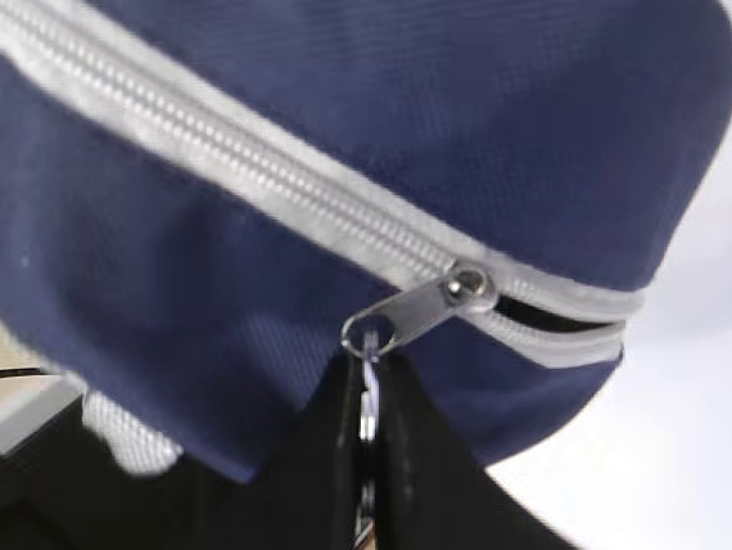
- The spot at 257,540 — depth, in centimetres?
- 6.5cm
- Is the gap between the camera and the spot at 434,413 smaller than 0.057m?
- nope
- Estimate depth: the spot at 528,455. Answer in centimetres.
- 31.3cm
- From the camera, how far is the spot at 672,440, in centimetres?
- 29.9cm
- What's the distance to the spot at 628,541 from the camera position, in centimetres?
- 30.4cm
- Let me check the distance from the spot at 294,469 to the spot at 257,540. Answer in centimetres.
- 1.6cm
